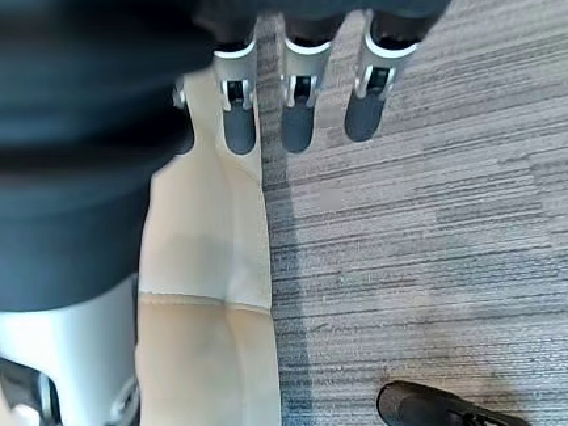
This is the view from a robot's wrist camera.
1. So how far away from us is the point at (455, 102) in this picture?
about 681 mm
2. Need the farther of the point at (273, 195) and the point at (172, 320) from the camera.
the point at (273, 195)
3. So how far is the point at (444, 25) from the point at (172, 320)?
about 645 mm
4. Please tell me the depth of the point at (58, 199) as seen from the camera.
about 49 mm
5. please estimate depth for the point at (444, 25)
about 717 mm
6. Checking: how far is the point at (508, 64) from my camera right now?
about 680 mm
